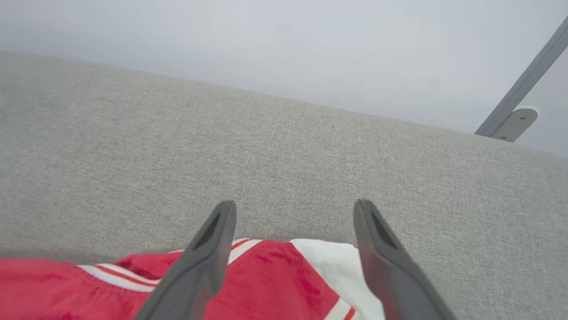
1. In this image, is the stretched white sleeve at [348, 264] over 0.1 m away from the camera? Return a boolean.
true
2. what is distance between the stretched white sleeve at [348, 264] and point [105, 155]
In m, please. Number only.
0.239
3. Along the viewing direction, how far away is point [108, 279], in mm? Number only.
175
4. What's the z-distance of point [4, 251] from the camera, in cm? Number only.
21.6
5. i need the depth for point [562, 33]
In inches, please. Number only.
15.3
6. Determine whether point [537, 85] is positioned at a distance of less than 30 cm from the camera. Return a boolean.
false
